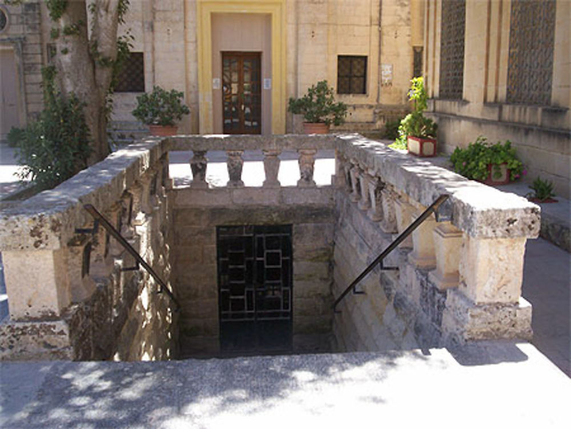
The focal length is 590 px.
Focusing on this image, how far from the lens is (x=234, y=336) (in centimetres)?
852

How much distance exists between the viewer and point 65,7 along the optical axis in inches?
316

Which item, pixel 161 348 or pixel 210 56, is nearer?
pixel 161 348

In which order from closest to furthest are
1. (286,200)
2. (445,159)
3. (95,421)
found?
(95,421)
(286,200)
(445,159)

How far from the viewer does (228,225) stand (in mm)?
8047

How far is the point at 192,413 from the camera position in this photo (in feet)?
8.68

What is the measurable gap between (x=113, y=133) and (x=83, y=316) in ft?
44.1

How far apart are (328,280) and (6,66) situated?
14089mm

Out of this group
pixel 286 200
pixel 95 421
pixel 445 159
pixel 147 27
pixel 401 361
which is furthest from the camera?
pixel 147 27

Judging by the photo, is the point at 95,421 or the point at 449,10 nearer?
the point at 95,421

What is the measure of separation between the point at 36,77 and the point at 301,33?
25.3 feet

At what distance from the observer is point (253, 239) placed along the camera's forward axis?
8258 millimetres

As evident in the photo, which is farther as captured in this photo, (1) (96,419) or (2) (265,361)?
(2) (265,361)

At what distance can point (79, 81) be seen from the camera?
327 inches

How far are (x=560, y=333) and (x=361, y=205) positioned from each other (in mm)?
2553

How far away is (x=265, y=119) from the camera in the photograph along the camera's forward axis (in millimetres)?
17047

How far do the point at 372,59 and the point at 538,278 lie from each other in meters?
12.4

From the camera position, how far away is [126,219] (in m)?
5.13

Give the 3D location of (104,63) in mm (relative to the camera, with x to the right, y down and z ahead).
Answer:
(-2536, -2117, 8312)

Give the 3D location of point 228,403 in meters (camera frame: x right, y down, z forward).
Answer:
(-0.26, 0.87, 2.72)

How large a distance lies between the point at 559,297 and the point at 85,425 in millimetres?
3900

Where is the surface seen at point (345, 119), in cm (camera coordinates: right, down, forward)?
(169, -270, 1681)

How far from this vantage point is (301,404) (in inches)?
107
